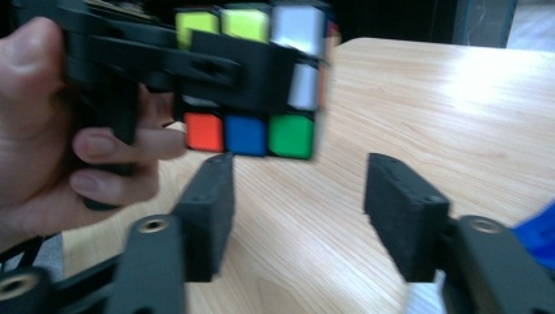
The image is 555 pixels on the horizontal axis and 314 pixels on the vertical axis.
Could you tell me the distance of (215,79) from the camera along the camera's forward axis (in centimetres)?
7.7

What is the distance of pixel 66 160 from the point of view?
0.15 m

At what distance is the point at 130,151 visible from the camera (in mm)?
142

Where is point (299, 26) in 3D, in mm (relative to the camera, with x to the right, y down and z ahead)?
(6, -36, 79)

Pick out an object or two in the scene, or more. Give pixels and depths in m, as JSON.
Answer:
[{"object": "cube", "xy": [262, 131], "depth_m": 0.085}]

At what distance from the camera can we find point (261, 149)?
0.287 feet

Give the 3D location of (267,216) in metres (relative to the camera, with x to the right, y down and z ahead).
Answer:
(-0.008, 0.052, 0.248)

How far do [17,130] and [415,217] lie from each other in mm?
139

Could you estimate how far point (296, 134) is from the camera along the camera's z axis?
3.38 inches

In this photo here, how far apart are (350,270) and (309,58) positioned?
15.7 centimetres

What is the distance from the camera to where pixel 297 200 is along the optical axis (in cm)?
25.4

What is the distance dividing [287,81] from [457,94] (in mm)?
339

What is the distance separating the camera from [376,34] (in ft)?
4.31

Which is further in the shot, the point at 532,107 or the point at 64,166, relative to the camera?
the point at 532,107

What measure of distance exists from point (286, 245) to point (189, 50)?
0.565ft

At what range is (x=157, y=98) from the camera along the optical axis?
0.17m

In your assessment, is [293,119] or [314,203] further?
[314,203]

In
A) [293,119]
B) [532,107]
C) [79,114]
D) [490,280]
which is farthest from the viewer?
[532,107]
